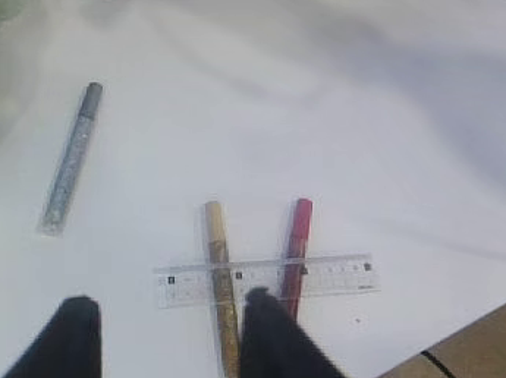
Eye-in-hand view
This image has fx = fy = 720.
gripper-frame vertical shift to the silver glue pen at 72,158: down 12 centimeters
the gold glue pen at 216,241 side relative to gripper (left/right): right
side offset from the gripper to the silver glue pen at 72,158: left 7 centimeters
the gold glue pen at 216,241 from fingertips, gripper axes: right 4 centimeters / down 18 centimeters / forward 37 centimeters
